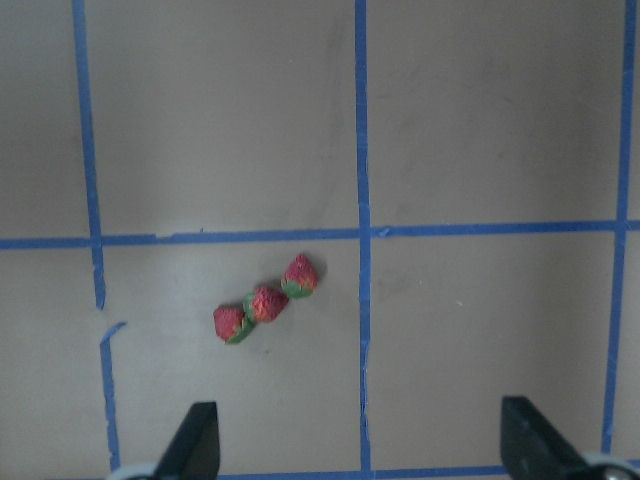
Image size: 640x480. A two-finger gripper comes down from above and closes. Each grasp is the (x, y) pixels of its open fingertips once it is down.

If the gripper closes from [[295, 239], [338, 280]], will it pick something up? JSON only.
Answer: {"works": false, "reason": "slips"}

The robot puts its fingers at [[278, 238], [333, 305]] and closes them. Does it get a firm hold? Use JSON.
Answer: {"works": true}

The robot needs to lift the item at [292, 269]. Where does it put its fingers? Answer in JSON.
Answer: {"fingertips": [[281, 250], [318, 302]]}

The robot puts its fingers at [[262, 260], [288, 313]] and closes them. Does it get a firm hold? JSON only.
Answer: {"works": false, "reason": "slips"}

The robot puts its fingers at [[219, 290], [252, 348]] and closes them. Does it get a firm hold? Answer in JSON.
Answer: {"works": true}

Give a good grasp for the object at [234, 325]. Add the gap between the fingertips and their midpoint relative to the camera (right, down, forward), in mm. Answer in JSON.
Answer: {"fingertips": [[237, 284], [265, 335]], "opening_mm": 54, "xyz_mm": [-64, 63, 425]}

